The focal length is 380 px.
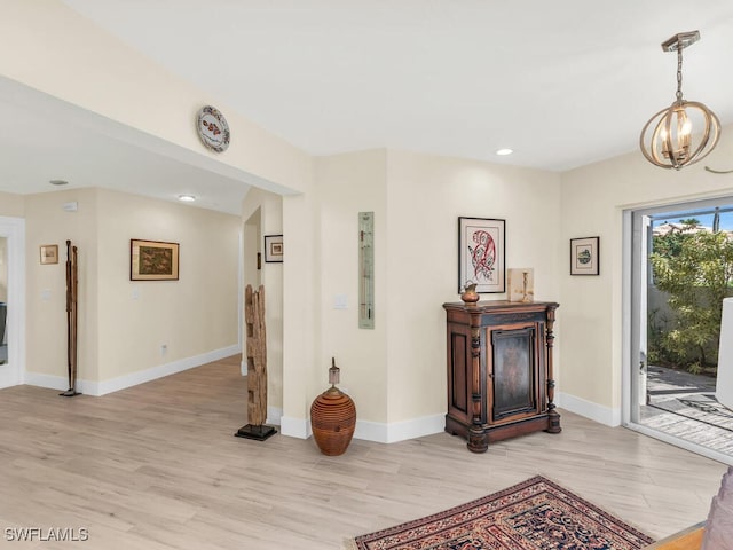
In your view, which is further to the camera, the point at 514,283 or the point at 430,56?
the point at 514,283

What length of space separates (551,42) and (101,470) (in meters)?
3.78

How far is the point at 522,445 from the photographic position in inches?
122

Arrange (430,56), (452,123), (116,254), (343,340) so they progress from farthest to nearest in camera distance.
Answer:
1. (116,254)
2. (343,340)
3. (452,123)
4. (430,56)

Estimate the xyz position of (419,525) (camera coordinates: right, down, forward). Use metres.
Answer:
(0.29, 1.38, 2.12)

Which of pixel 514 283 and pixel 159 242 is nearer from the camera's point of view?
pixel 514 283

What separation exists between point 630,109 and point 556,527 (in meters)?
2.54

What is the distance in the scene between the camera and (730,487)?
1062 millimetres

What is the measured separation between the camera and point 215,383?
194 inches

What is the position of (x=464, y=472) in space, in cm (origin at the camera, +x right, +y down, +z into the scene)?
(68, 138, 268)

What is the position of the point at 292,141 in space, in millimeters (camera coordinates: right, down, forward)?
(-569, -1028, 2957)

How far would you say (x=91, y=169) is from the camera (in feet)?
12.1

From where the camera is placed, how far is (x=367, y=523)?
2.15 metres

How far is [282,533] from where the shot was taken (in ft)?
6.81

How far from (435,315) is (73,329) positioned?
4129 mm

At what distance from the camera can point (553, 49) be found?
1793 millimetres

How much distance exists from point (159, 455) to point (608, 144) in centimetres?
430

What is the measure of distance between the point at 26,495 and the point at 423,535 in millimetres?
2461

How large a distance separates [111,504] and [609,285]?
4.08m

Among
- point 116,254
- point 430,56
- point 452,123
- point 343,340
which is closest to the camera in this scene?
point 430,56

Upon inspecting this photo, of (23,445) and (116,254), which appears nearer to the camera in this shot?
(23,445)

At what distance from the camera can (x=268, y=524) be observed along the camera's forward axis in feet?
7.06

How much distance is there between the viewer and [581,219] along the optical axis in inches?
145
